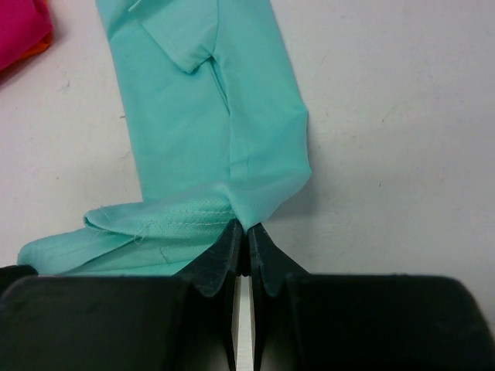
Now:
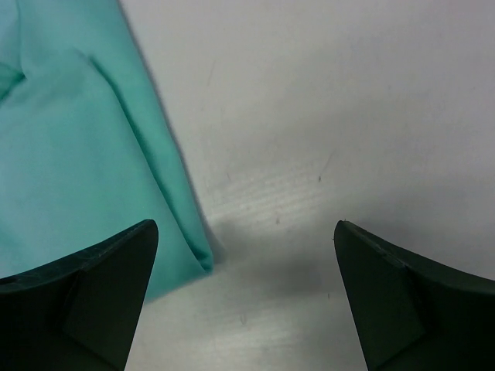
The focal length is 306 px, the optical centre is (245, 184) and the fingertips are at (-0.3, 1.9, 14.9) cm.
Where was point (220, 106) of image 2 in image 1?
[328, 75]
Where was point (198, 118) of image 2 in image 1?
[313, 80]
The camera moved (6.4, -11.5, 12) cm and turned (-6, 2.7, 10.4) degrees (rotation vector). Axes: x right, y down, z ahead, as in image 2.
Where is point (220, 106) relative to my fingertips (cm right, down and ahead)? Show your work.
Match in image 1: (328, 75)
Lens distortion: small
Corrected for the turn = (328, 75) rotated by (6, -2.7, -10.4) degrees = (292, 26)
Disparity in y = 26 - 106 = -80 px
Pixels from centre = 26 - 184 = -158 px
Depth = (focal length × move down - pixels from centre × move ahead) / disparity = (306 × (-11.5) - (-158) × 12) / (-80) = (-3519 - (-1896)) / (-80) = -1623 / (-80) = 20.3 cm
Right of the camera = (x - centre x) × depth / focal length = (220 - 245) × 20.3 / 306 = -1.7 cm
Down from the camera = (y - centre y) × depth / focal length = (106 - 184) × 20.3 / 306 = -5.2 cm
Offset = (right, down, depth) - fingertips = (-1.7, -5.2, 20.3) - (-0.3, 1.9, 14.9) = (-1.4, -7.1, 5.4) cm
If I closed now, would that point be between the fingertips? no
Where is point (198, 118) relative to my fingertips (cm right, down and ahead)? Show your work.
Match in image 1: (313, 80)
Lens distortion: small
Corrected for the turn = (313, 80) rotated by (6, -2.7, -10.4) degrees = (277, 34)
Disparity in y = 34 - 118 = -84 px
Pixels from centre = 34 - 184 = -150 px
Depth = (focal length × move down - pixels from centre × move ahead) / disparity = (306 × (-11.5) - (-150) × 12) / (-84) = (-3519 - (-1800)) / (-84) = -1719 / (-84) = 20.5 cm
Right of the camera = (x - centre x) × depth / focal length = (198 - 245) × 20.5 / 306 = -3.1 cm
Down from the camera = (y - centre y) × depth / focal length = (118 - 184) × 20.5 / 306 = -4.4 cm
Offset = (right, down, depth) - fingertips = (-3.1, -4.4, 20.5) - (-0.3, 1.9, 14.9) = (-2.8, -6.3, 5.6) cm
If I closed now, would that point be between the fingertips? no
